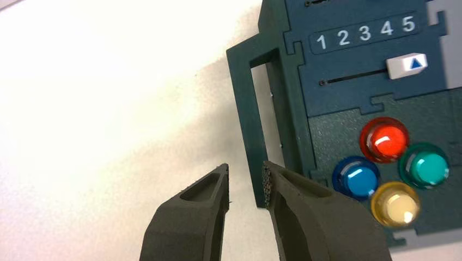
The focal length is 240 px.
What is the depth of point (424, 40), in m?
0.16
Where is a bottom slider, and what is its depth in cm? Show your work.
Position in the image: (406, 65)
Edges: (404, 54), (410, 76)
Size in the image = √((410 - 404)² + (76 - 54)²) = 23 px
Physical size ≈ 1.5 cm
Distance = focal length × physical size / size in the image = 240 × 1.5 / 23 = 15.7 cm
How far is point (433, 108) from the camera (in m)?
0.16
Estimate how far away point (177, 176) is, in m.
0.26
